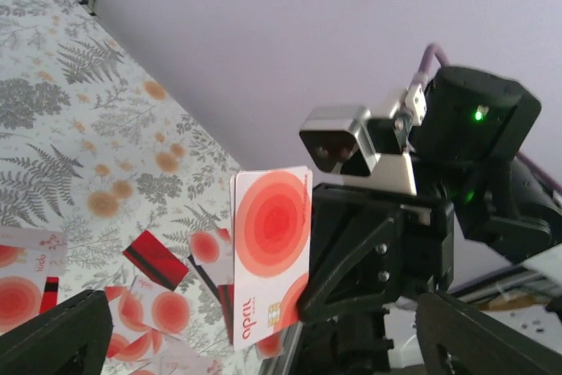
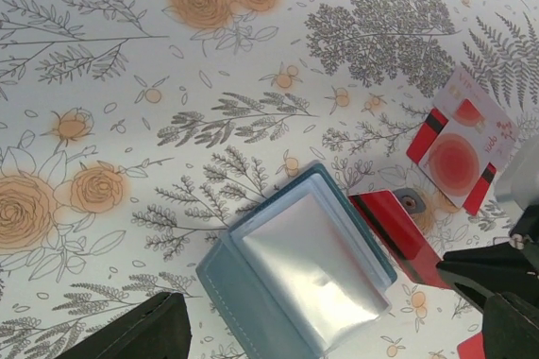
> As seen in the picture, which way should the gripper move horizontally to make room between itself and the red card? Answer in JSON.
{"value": "left"}
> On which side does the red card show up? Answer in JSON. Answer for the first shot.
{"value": "left"}
